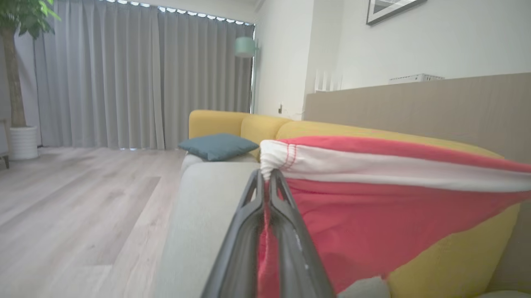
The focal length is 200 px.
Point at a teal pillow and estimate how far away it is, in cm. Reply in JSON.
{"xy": [216, 147], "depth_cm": 147.4}
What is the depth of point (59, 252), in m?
0.902
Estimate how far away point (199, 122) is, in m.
2.531
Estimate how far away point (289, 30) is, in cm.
199.9
